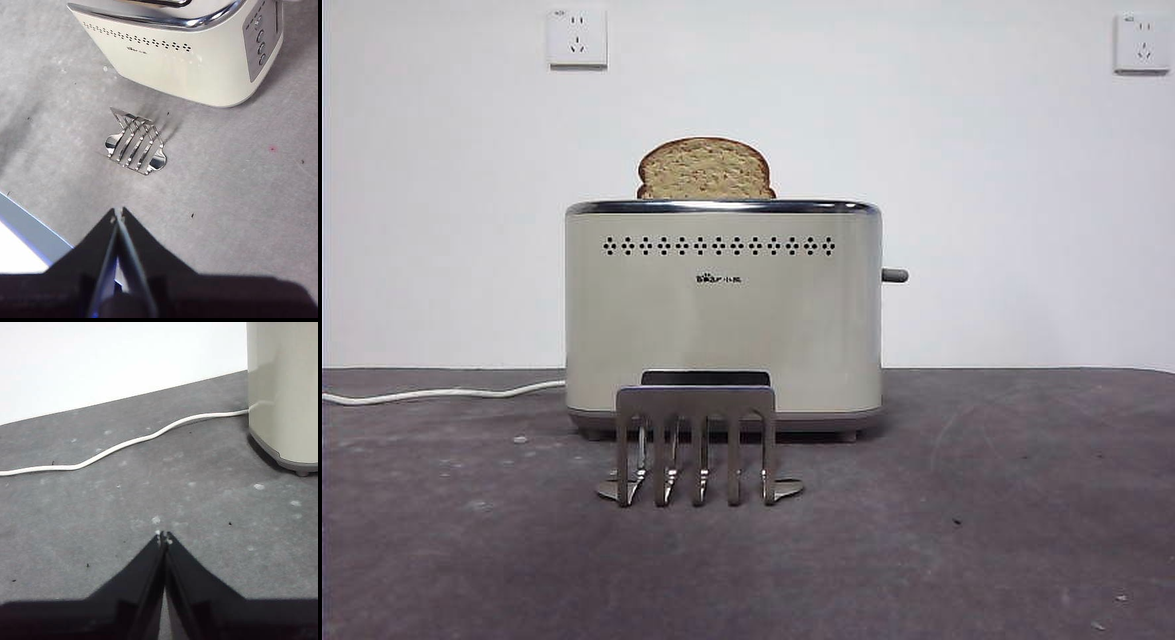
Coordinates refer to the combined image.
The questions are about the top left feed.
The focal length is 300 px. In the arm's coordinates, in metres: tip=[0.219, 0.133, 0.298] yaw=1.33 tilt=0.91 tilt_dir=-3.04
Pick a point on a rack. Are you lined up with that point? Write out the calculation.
Rack: pixel (136, 140)
Where the gripper would land if it went straight down: (212, 284)
Gap right in the picture ≈ -0.087 m
Gap up in the picture ≈ 0.212 m
Picture right, in the arm's axes = (cos(yaw), sin(yaw)) = (cos(1.33), sin(1.33)) = (0.238, 0.971)
Picture up, in the arm's axes = (-sin(yaw), cos(yaw)) = (-0.971, 0.238)
Move = gap right * picture right + gap up * picture up = -0.087 * (0.238, 0.971) + 0.212 * (-0.971, 0.238) = (-0.227, -0.034) m
Target = tip + move = (0.219, 0.133) + (-0.227, -0.034) = (-0.008, 0.099) m
Length of the move = sqrt((-0.227)^2 + (-0.034)^2) = 0.230 m
Lined up (within 0.02 m)? 0.230 >= 0.02, so no
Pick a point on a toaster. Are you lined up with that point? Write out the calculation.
Toaster: pixel (186, 53)
Where the gripper would land if it went straight down: (212, 284)
Gap right in the picture ≈ 0.021 m (measured in the arm's xy plane; from this camera angle, the point appears left of the landing spot)
Gap up in the picture ≈ 0.221 m
Picture right, in the arm's axes = (cos(yaw), sin(yaw)) = (cos(1.33), sin(1.33)) = (0.238, 0.971)
Picture up, in the arm's axes = (-sin(yaw), cos(yaw)) = (-0.971, 0.238)
Move = gap right * picture right + gap up * picture up = 0.021 * (0.238, 0.971) + 0.221 * (-0.971, 0.238) = (-0.210, 0.073) m
Target = tip + move = (0.219, 0.133) + (-0.210, 0.073) = (0.009, 0.206) m
Length of the move = sqrt((-0.210)^2 + 0.073^2) = 0.222 m
Lined up (within 0.02 m)? 0.222 >= 0.02, so no
